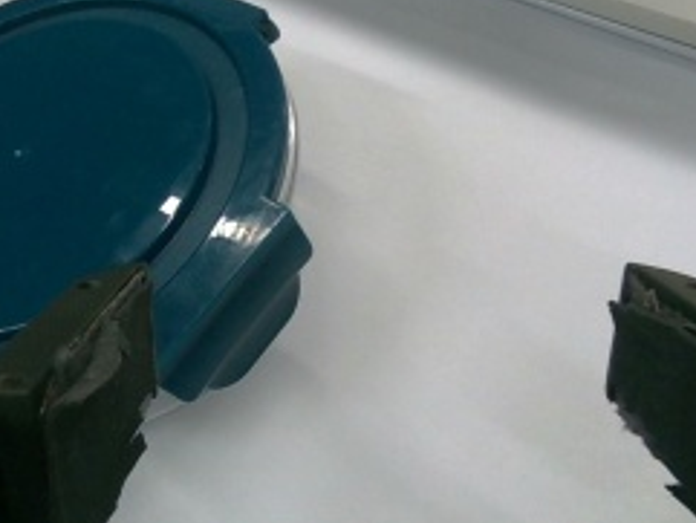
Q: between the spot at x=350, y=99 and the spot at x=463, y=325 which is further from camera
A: The spot at x=350, y=99.
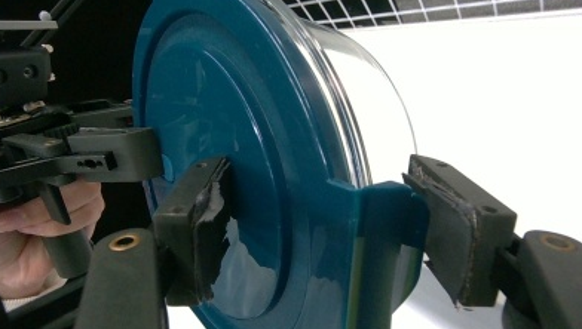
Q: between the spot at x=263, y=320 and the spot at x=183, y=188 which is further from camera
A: The spot at x=263, y=320.
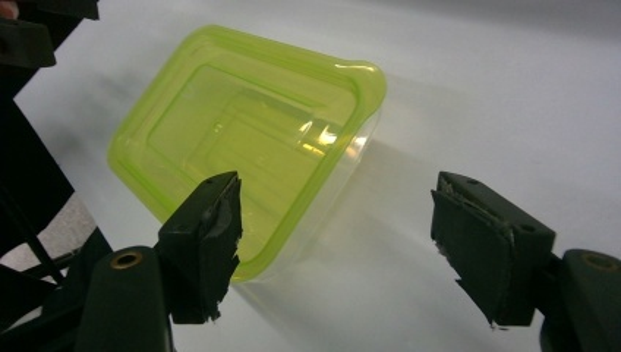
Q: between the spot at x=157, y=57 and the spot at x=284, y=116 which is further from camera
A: The spot at x=157, y=57.
